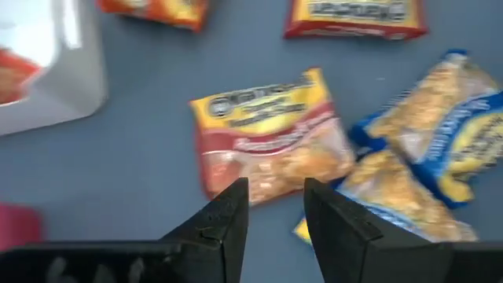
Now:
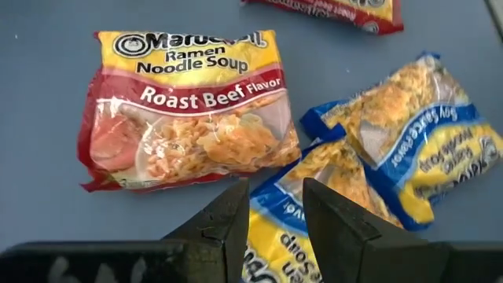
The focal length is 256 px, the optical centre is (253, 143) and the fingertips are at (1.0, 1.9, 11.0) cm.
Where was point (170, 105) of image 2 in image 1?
[257, 149]
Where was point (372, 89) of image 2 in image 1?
[405, 97]
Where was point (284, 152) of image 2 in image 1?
[343, 167]
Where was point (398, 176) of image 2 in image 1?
[438, 168]
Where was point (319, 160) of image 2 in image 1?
[369, 167]
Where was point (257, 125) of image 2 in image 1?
[320, 151]
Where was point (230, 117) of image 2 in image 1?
[300, 149]
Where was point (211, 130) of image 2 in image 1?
[289, 162]
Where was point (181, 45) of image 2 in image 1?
[252, 99]
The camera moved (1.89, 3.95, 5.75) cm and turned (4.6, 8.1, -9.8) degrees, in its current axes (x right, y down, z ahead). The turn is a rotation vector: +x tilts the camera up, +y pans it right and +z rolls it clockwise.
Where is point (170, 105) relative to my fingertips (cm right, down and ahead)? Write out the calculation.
In image 1: (257, 149)
Lens distortion: small
Corrected for the turn = (257, 149) rotated by (-4.6, -8.1, 9.8) degrees = (218, 167)
Shift in y = 167 − 105 = 62 px
Pixels from centre = 167 − 143 = 24 px
Depth = (focal length × move down − pixels from centre × move ahead) / shift = (256 × 3.95 − 24 × 5.75) / 62 = (1011.2 − 138) / 62 = 873.2 / 62 = 14.1 cm
Right of the camera = (x − centre x) × depth / focal length = (170 − 253) × 14.1 / 256 = -4.6 cm
Down from the camera = (y − centre y) × depth / focal length = (105 − 143) × 14.1 / 256 = -2.1 cm
Offset = (right, down, depth) − fingertips = (-4.6, -2.1, 14.1) − (1.0, 1.9, 11.0) = (-5.6, -4.0, 3.1) cm
Would the fingertips close on that exact spot? no
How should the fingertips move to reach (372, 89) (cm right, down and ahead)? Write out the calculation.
In image 1: (405, 97)
Lens distortion: small
Corrected for the turn = (405, 97) rotated by (-4.6, -8.1, 9.8) degrees = (362, 142)
Shift in y = 142 − 89 = 53 px
Pixels from centre = 142 − 143 = -1 px
Depth = (focal length × move down − pixels from centre × move ahead) / shift = (256 × 3.95 − (-1) × 5.75) / 53 = (1011.2 − (-5.75)) / 53 = 1016.95 / 53 = 19.2 cm
Right of the camera = (x − centre x) × depth / focal length = (372 − 253) × 19.2 / 256 = 8.9 cm
Down from the camera = (y − centre y) × depth / focal length = (89 − 143) × 19.2 / 256 = -4.0 cm
Offset = (right, down, depth) − fingertips = (8.9, -4.0, 19.2) − (1.0, 1.9, 11.0) = (7.9, -5.9, 8.2) cm
Would the fingertips close on that exact spot? no
